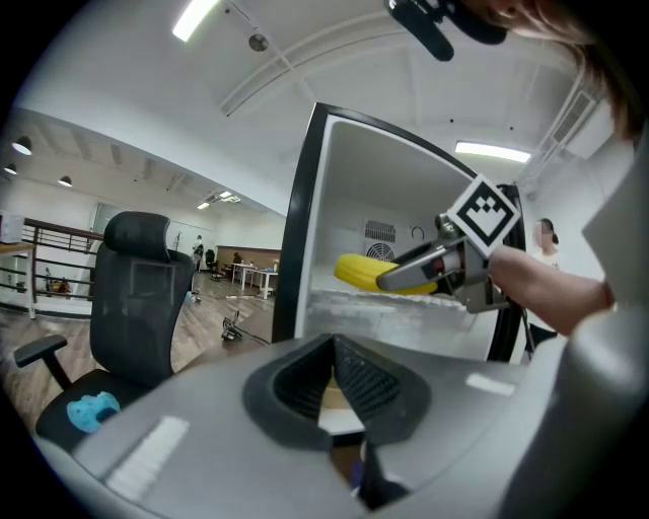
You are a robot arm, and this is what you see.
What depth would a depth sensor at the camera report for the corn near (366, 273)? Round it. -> 0.2 m
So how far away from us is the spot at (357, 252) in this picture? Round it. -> 0.4 m
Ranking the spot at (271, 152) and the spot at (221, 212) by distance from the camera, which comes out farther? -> The spot at (221, 212)
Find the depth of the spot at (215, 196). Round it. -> 3.9 m
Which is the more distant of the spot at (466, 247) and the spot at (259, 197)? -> The spot at (259, 197)
